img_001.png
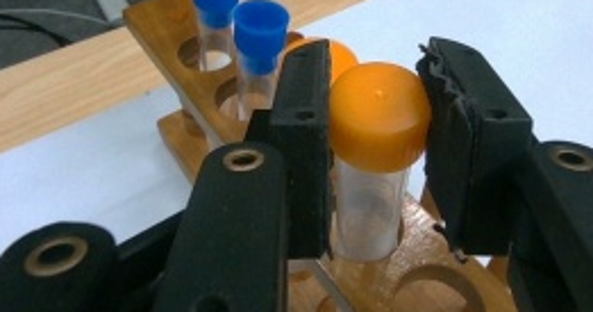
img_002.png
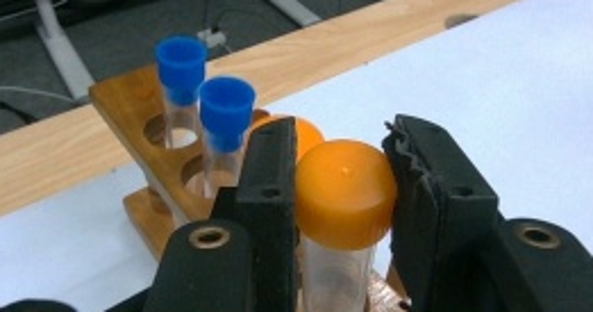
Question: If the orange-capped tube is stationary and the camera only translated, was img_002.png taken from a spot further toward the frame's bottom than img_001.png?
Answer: No

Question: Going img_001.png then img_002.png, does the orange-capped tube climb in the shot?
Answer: No

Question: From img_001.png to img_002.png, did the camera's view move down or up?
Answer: Up

